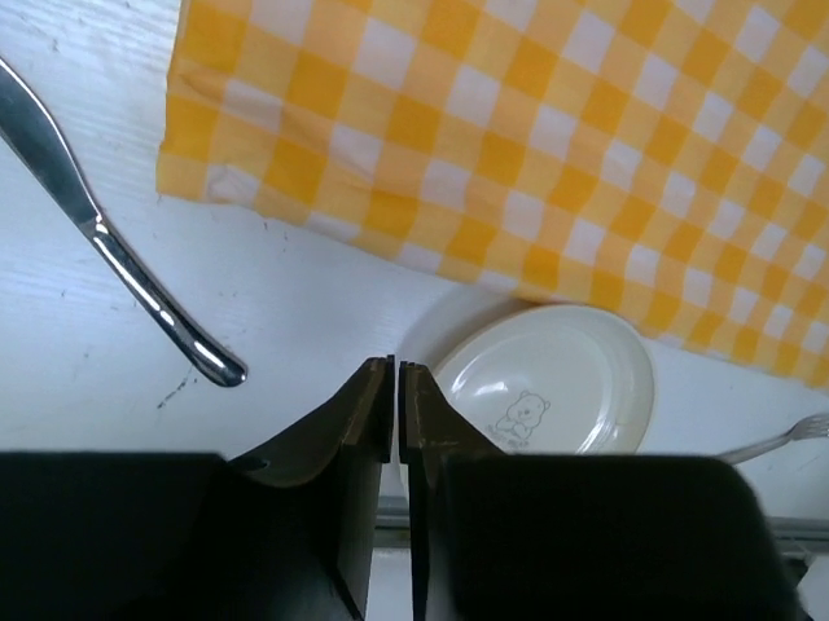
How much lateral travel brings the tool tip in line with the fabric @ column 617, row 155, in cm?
right 12.6 cm
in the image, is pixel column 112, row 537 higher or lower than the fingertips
lower
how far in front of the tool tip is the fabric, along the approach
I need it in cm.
18.6 cm
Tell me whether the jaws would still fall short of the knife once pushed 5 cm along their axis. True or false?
true
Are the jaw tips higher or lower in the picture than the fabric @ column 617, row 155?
lower
